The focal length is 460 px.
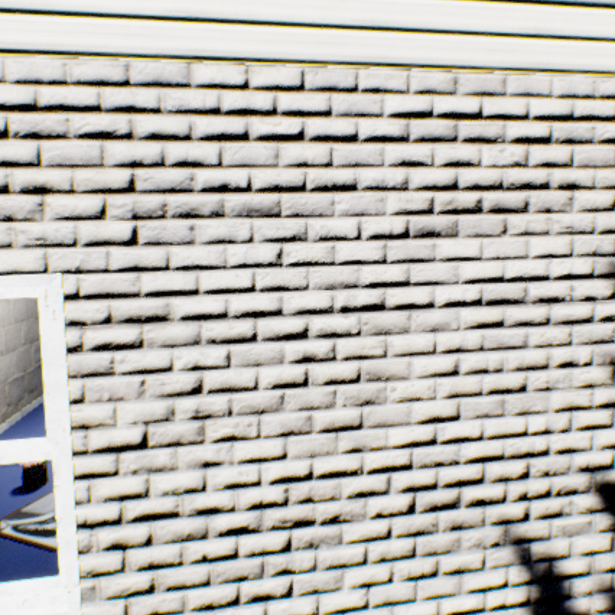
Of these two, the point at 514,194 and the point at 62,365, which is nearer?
the point at 62,365

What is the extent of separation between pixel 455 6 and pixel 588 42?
2.42ft

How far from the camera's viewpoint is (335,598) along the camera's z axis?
2.44 metres

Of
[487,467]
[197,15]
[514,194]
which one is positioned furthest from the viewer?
[487,467]

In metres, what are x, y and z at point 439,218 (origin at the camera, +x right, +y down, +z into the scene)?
(0.66, -0.45, 2.26)

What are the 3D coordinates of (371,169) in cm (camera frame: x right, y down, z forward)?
(31, -67, 218)

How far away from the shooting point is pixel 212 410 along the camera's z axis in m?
2.23

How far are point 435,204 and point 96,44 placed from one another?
5.60ft

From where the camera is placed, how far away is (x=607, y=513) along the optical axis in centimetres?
259

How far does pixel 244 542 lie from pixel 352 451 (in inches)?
26.6

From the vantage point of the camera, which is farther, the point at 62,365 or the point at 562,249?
the point at 562,249

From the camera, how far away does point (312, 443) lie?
2.32 metres

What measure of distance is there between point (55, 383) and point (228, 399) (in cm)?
76

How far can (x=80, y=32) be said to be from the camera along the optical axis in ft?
6.38

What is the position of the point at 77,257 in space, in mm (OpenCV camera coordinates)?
(-1019, -229, 2065)

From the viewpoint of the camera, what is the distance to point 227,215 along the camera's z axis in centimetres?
212

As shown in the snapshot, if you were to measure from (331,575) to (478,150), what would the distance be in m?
2.25

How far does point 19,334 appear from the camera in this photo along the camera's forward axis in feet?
25.5

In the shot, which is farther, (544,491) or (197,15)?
(544,491)

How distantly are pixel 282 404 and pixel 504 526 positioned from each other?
1378mm

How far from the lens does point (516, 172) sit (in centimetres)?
228

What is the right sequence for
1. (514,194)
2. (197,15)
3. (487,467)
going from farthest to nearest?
1. (487,467)
2. (514,194)
3. (197,15)

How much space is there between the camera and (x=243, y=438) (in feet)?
7.44
